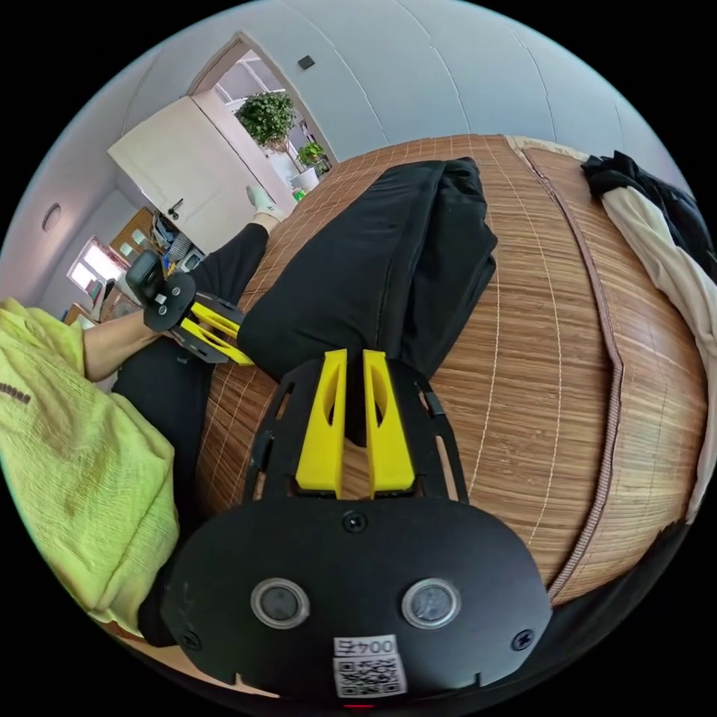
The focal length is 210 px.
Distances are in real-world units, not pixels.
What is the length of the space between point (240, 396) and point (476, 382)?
1.122ft

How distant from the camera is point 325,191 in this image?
2.103ft

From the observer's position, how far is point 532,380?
15.7 centimetres

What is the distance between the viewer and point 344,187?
0.582 meters

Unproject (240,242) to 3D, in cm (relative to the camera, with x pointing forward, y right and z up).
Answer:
(49.0, -35.6, 35.8)

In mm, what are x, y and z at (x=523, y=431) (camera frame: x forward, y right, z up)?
(144, 142, -58)

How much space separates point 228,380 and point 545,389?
1.527ft

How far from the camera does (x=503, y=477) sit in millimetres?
135

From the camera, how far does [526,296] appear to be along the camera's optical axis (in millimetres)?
190

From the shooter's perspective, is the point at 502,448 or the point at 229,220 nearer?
the point at 502,448

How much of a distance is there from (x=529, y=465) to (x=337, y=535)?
17.7 cm

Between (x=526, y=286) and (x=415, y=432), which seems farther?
(x=526, y=286)

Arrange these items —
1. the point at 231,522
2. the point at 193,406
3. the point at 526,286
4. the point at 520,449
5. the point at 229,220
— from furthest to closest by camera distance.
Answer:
the point at 229,220
the point at 193,406
the point at 526,286
the point at 520,449
the point at 231,522

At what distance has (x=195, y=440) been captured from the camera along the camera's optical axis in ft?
1.048

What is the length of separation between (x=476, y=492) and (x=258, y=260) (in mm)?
691

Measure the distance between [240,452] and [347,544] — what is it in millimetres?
297

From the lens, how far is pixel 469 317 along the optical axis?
0.212m

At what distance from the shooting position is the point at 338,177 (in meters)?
0.692

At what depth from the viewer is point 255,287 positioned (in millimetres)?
456

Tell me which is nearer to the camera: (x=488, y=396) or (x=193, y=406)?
(x=488, y=396)

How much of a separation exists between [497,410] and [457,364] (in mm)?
61

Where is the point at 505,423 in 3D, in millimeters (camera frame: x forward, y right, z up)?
(154, 127, -52)

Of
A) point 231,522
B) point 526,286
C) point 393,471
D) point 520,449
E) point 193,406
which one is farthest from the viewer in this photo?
point 193,406
